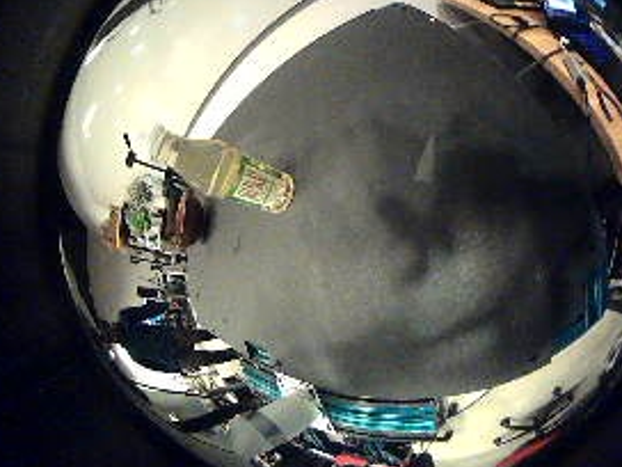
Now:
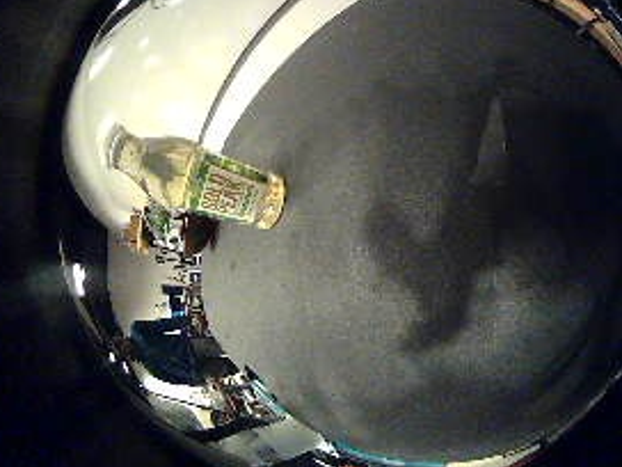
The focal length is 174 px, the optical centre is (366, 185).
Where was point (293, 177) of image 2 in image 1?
[298, 175]
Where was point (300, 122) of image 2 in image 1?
[301, 133]
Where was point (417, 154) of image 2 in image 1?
[385, 163]
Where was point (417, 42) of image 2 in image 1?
[392, 82]
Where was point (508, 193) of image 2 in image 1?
[433, 185]
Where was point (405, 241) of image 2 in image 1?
[379, 211]
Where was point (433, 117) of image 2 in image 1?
[396, 142]
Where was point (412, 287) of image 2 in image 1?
[383, 236]
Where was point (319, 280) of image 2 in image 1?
[324, 242]
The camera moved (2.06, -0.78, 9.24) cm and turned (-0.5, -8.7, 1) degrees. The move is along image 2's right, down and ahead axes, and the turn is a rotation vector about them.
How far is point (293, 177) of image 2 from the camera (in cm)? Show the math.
In image 1: (298, 175)
Lens distortion: small
Corrected for the turn = (298, 175) rotated by (0.5, 8.7, -1) degrees = (327, 175)
Disparity in x = 327 − 293 = 34 px
Pixels from centre = 327 − 366 = -39 px
Depth = (focal length × move right − pixels from centre × move ahead) / disparity = (174 × 2.06 − (-39) × 9.24) / 34 = (358.44 − (-360.36)) / 34 = 718.8 / 34 = 21.1 cm
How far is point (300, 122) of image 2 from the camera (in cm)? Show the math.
In image 1: (301, 133)
Lens distortion: small
Corrected for the turn = (301, 133) rotated by (0.5, 8.7, -1) degrees = (329, 135)
Disparity in x = 329 − 300 = 29 px
Pixels from centre = 329 − 366 = -37 px
Depth = (focal length × move right − pixels from centre × move ahead) / disparity = (174 × 2.06 − (-37) × 9.24) / 29 = (358.44 − (-341.88)) / 29 = 700.32 / 29 = 24.1 cm
